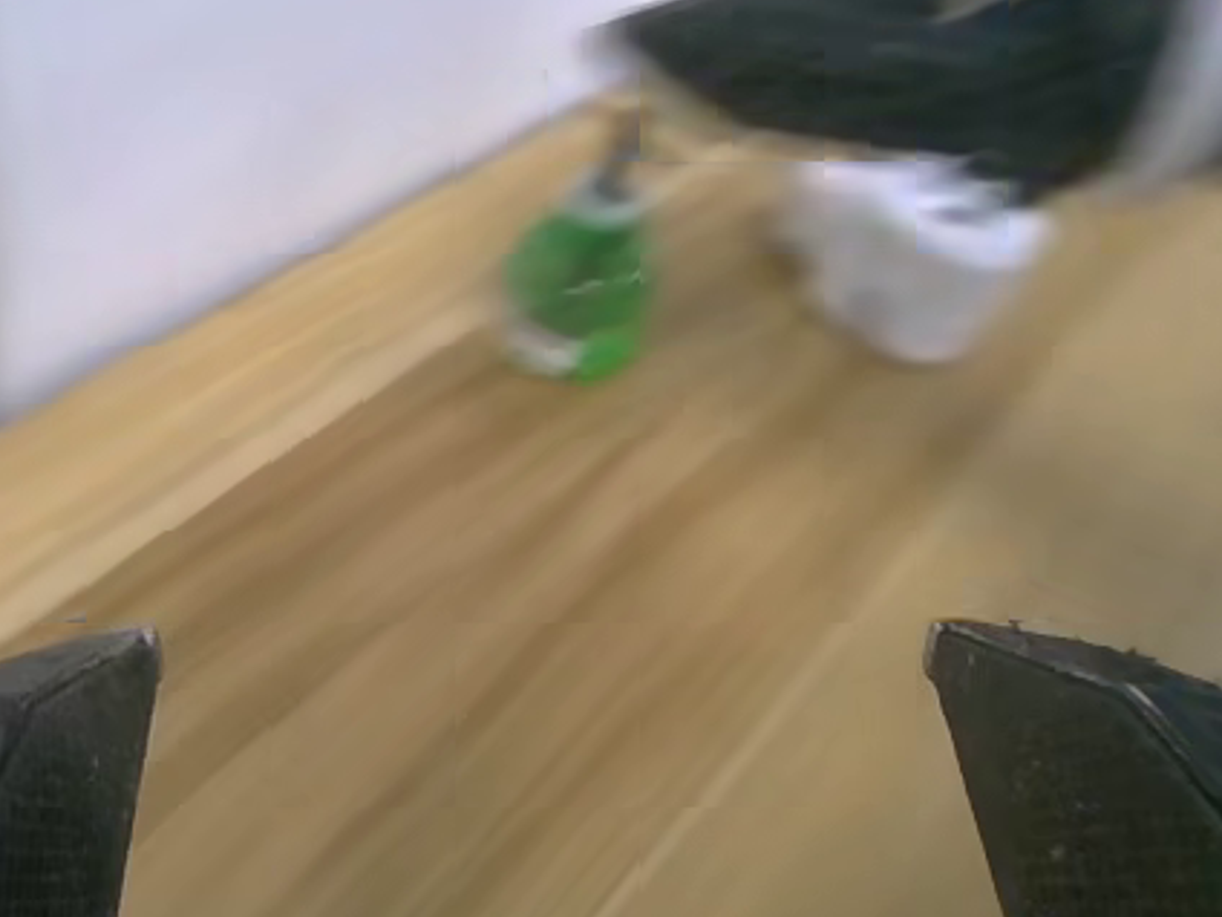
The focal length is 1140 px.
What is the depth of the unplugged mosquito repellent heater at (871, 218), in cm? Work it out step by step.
Physical size ≈ 8.0 cm
Opposite edges: (796, 168), (1004, 307)
Apparent size = √((1004 - 796)² + (307 - 168)²) = 250 px
Depth = focal length × physical size / apparent size = 1140 × 8.0 / 250 = 36.5 cm
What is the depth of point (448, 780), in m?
0.269
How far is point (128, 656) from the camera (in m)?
0.094
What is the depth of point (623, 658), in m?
0.295
